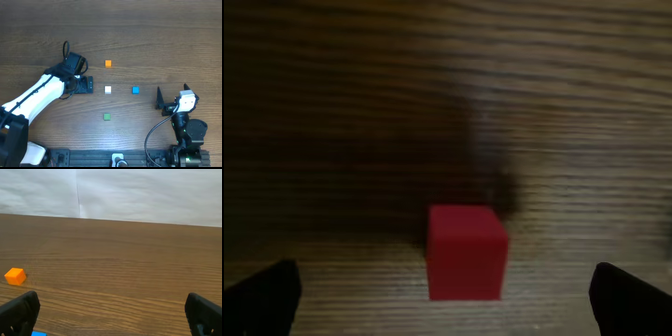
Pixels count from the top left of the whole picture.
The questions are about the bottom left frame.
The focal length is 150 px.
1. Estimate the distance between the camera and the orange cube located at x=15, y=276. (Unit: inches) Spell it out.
twelve inches
